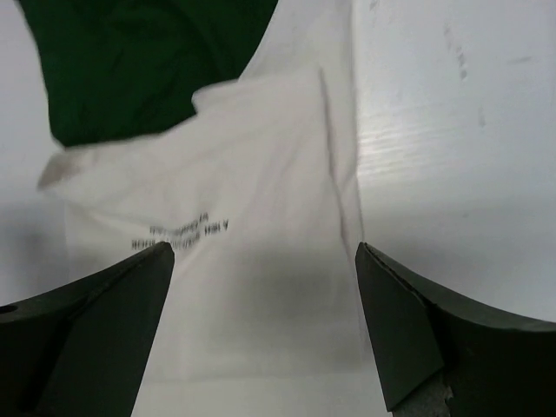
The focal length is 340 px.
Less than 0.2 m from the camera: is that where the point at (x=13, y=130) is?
No.

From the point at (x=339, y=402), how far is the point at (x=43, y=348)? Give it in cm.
Roughly 22.9 cm.

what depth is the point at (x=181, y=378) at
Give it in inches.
Roughly 10.9 in.

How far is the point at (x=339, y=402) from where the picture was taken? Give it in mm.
Roughly 247 mm.

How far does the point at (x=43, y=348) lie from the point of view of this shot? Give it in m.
Roughly 0.068 m.

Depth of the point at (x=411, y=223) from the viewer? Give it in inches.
Roughly 8.8 in.

